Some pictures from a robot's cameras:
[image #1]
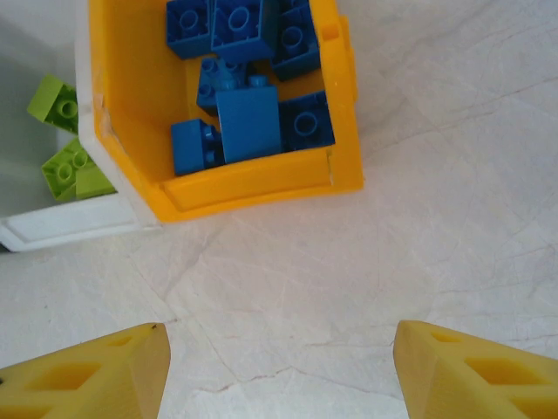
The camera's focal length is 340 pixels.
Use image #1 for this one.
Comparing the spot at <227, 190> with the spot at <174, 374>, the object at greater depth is the spot at <174, 374>.
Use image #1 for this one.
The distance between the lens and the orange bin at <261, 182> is 179 millimeters.
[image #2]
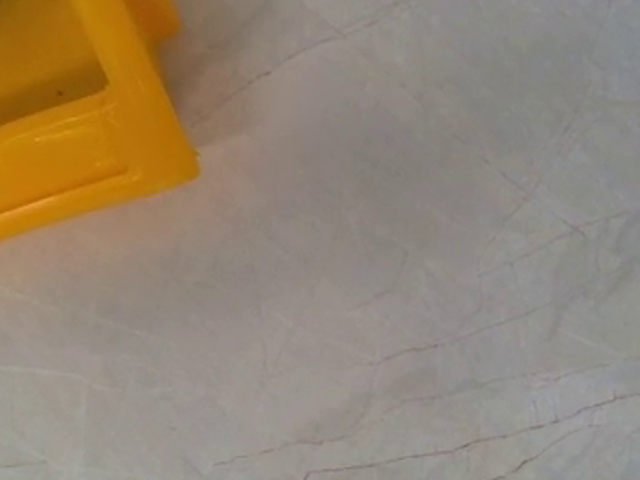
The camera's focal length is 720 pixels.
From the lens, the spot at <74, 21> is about 220 millimeters away.
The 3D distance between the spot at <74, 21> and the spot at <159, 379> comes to 112 millimeters.
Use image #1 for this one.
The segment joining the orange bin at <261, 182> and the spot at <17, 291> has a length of 235 millimeters.
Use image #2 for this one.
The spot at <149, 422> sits 197 millimeters from the camera.
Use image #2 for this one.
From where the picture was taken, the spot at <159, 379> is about 199 millimeters away.
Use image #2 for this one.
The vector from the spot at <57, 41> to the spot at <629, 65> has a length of 161 millimeters.
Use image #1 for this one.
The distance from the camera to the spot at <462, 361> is 67 millimeters.
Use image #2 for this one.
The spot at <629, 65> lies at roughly 196 millimeters from the camera.
